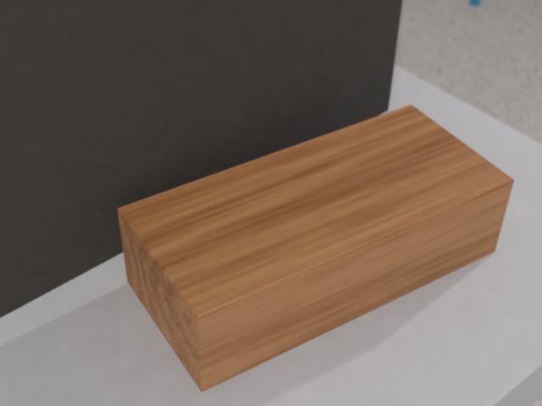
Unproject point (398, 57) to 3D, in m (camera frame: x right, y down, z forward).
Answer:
(0.323, -0.368, 2.023)

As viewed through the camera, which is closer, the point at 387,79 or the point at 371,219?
the point at 371,219

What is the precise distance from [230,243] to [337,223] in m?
0.035

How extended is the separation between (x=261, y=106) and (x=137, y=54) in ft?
0.219

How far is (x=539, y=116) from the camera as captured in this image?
5.999 feet

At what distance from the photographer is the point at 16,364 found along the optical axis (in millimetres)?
253

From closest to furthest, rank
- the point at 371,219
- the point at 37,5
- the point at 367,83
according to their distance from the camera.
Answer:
the point at 37,5, the point at 371,219, the point at 367,83

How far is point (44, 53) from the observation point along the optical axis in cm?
22.8

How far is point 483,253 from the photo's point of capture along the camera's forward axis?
292 mm

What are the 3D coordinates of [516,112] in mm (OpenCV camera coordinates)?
(564, -210, 1840)

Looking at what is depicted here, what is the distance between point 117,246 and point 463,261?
0.125 metres

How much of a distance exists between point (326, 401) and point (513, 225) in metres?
0.113

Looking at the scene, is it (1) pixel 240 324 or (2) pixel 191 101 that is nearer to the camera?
(1) pixel 240 324

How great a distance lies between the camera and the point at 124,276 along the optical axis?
0.930ft

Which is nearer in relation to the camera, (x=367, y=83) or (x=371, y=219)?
(x=371, y=219)

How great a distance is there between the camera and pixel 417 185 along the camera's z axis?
270 millimetres

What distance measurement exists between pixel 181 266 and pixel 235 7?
0.092 meters

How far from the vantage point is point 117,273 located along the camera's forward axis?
0.284 meters

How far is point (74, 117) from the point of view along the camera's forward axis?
0.247m

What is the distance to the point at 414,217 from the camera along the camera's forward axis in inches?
10.12

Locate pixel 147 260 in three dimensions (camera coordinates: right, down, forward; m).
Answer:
(-0.038, 0.018, 0.248)

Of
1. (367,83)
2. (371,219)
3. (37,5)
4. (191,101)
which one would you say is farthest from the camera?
(367,83)

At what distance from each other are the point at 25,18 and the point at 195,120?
0.262 ft
